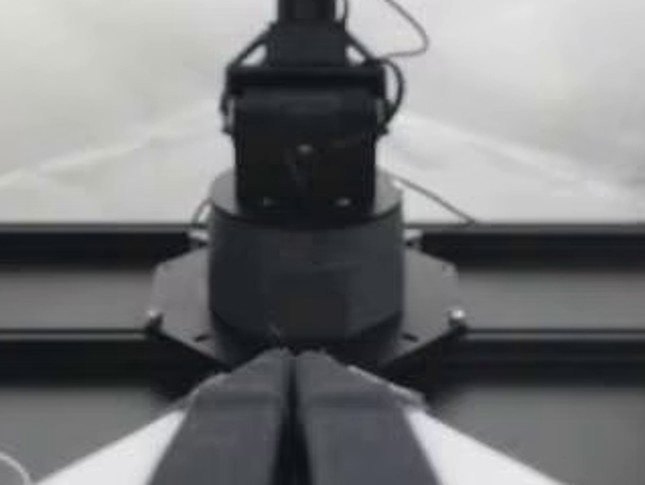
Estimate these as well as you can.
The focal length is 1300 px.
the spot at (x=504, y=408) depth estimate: 0.737 metres
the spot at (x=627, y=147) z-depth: 0.992 metres
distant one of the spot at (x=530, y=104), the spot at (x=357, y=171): The spot at (x=530, y=104)
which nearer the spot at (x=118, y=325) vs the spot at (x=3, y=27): The spot at (x=118, y=325)
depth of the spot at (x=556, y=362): 0.786 metres
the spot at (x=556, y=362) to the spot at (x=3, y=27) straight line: 0.487 metres
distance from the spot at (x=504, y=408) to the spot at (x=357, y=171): 0.160 metres
